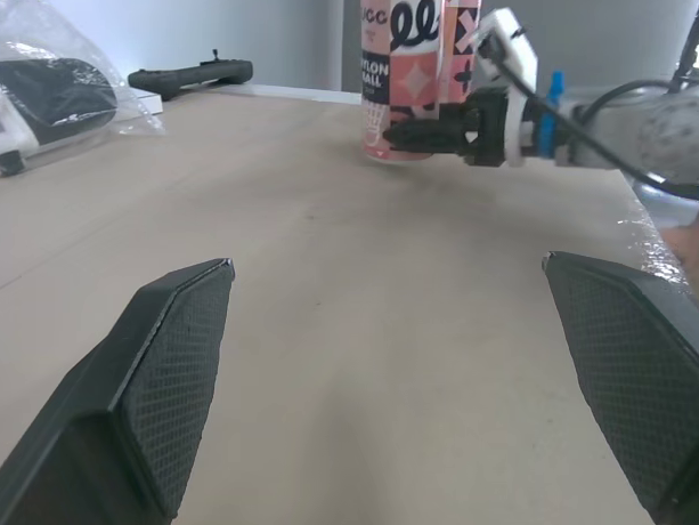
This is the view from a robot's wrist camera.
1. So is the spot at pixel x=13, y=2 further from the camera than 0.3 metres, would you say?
yes
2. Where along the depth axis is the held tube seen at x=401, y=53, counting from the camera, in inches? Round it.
Looks like 14 inches.
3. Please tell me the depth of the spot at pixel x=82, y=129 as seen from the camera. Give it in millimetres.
The camera is 446 millimetres from the spot at pixel x=82, y=129.
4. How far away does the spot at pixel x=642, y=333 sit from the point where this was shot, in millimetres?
It's 67 millimetres away.
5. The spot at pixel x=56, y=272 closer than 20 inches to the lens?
yes
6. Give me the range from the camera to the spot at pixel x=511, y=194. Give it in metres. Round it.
0.38 metres or so.
